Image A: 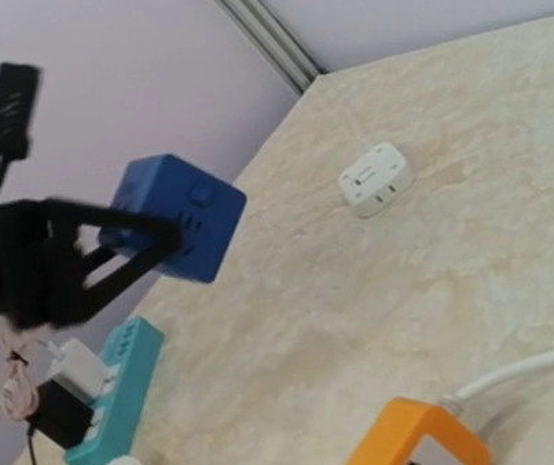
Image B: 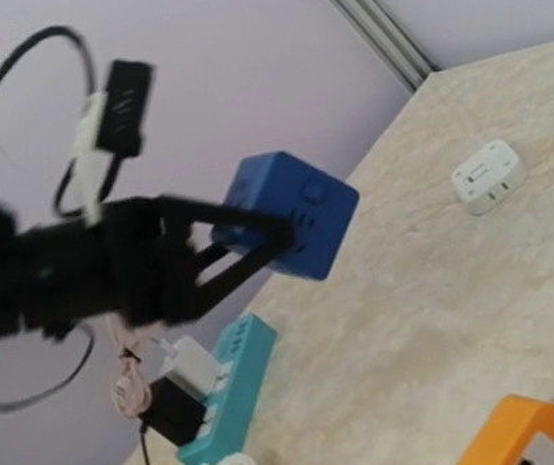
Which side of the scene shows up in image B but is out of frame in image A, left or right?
left
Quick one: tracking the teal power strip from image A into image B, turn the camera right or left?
right
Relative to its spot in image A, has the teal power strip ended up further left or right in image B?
right
